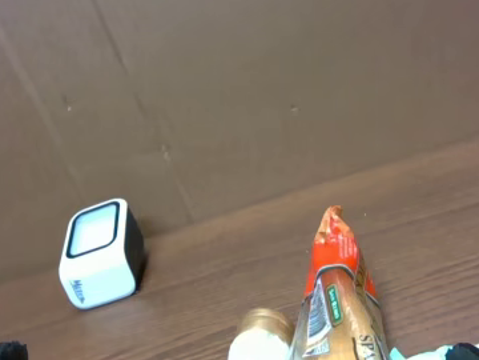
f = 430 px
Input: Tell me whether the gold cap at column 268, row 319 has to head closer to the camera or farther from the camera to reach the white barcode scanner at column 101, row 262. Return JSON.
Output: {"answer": "farther"}
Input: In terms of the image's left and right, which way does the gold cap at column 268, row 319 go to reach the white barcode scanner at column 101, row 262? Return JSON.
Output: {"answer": "left"}
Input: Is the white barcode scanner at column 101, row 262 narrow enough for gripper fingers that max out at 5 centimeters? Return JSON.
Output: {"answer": false}
